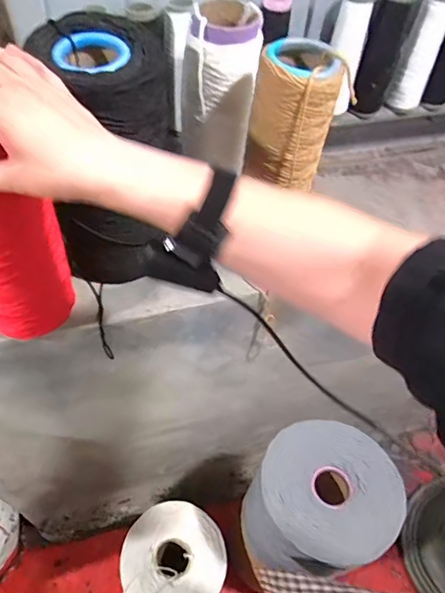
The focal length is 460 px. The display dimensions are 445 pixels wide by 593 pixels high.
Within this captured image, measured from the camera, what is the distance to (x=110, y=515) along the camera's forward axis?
1.216 meters

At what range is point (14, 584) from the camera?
112.1cm

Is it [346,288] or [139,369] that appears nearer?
[346,288]

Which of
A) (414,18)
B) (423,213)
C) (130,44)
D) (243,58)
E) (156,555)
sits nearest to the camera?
(130,44)

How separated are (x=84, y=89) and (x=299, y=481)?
669 mm

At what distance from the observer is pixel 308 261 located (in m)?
0.339

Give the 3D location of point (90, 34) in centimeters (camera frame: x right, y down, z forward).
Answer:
(-13.4, -26.3, 46.9)

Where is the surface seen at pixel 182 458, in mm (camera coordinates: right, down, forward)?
(-99, 392, 1091)

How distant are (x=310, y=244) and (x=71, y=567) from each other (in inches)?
47.90

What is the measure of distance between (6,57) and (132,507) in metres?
1.169

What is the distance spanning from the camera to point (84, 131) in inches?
12.89

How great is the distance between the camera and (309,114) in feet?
1.597

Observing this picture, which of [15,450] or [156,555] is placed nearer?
[15,450]

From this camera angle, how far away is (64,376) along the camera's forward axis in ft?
2.273

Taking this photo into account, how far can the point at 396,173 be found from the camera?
87.4 centimetres

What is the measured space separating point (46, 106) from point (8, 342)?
1.194 feet

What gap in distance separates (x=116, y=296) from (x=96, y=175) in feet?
1.087

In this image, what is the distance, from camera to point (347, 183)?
841 millimetres

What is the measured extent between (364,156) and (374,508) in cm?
62.8

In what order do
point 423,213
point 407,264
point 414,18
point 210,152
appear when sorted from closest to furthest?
point 407,264 < point 210,152 < point 414,18 < point 423,213

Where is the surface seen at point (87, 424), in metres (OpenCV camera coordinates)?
(-0.252, 0.238, 0.827)

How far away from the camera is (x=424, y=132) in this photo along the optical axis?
3.071 ft

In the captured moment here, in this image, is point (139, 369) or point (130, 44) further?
point (139, 369)
